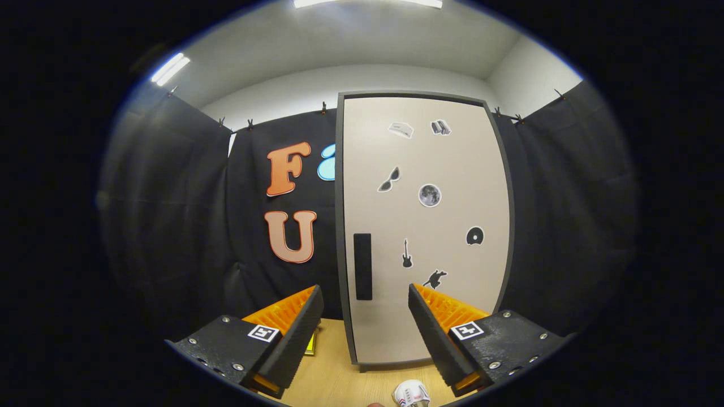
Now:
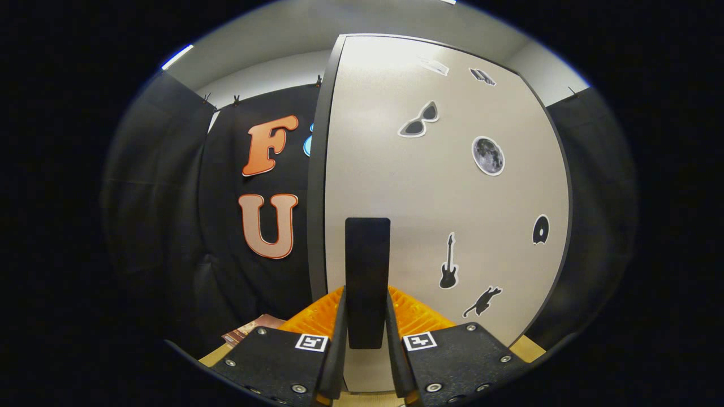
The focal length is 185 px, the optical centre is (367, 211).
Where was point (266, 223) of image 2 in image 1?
[290, 234]
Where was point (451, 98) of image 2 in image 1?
[411, 159]
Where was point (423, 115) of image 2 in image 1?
[391, 177]
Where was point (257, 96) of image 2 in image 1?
[269, 121]
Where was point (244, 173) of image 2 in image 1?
[268, 193]
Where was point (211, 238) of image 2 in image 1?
[240, 248]
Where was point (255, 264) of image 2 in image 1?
[280, 269]
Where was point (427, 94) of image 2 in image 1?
[395, 160]
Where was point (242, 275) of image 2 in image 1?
[268, 278]
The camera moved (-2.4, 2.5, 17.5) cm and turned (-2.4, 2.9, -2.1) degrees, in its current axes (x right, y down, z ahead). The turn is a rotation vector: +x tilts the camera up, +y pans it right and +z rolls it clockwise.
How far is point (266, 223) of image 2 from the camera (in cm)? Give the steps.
Match in image 1: (290, 234)
Lens distortion: too large to triangulate
Estimated depth ≈ 65.1 cm
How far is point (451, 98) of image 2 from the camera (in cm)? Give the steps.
Match in image 1: (411, 159)
Lens distortion: too large to triangulate
Estimated depth ≈ 15.0 cm
